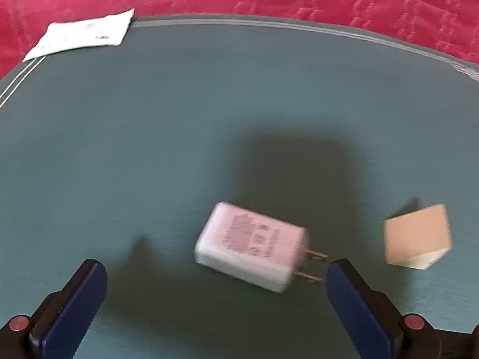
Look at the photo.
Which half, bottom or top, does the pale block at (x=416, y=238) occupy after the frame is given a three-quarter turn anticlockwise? Bottom.
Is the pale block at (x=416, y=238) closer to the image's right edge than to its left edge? Yes.
